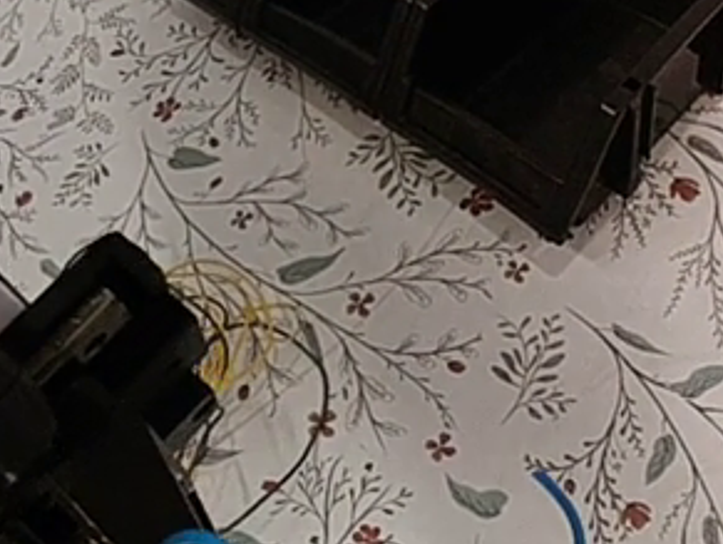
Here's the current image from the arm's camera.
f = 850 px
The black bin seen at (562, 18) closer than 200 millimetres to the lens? nope
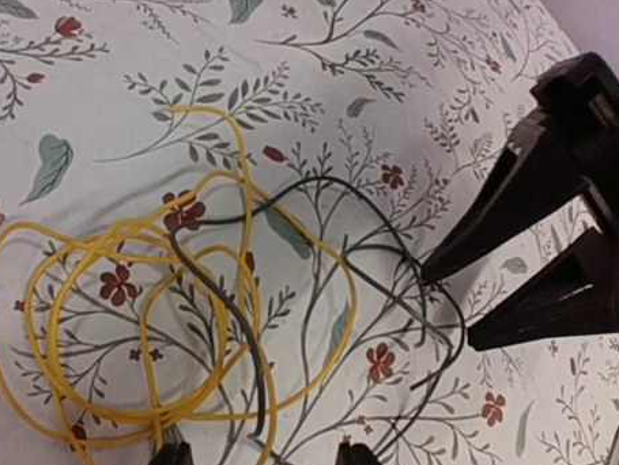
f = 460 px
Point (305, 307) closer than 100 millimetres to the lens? nope
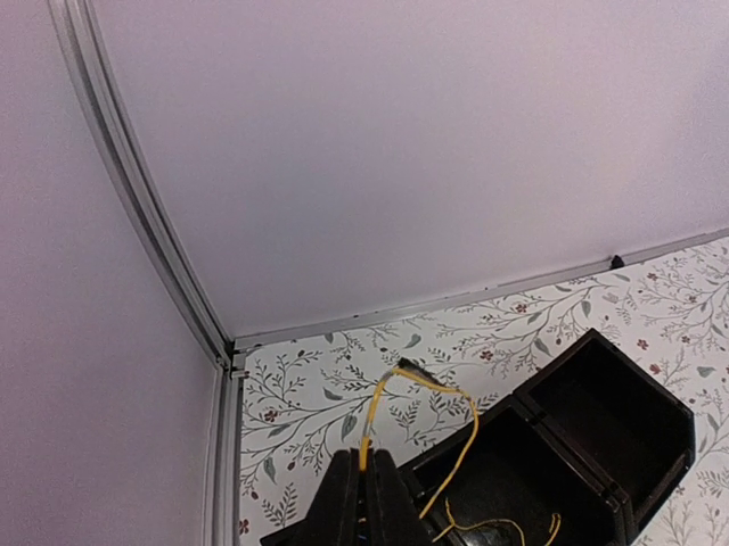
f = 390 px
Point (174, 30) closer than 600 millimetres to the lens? yep
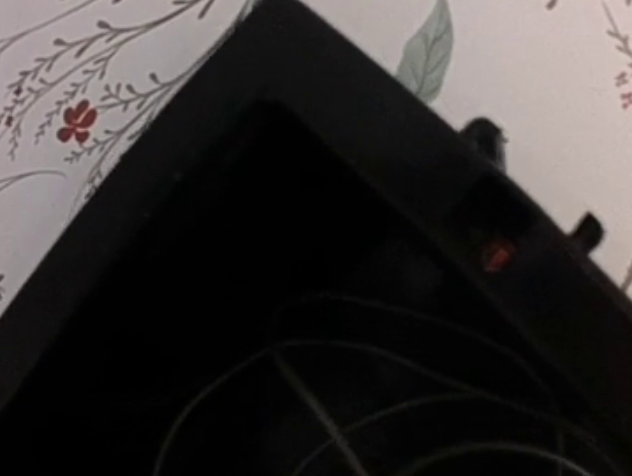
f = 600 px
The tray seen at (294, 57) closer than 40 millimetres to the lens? nope
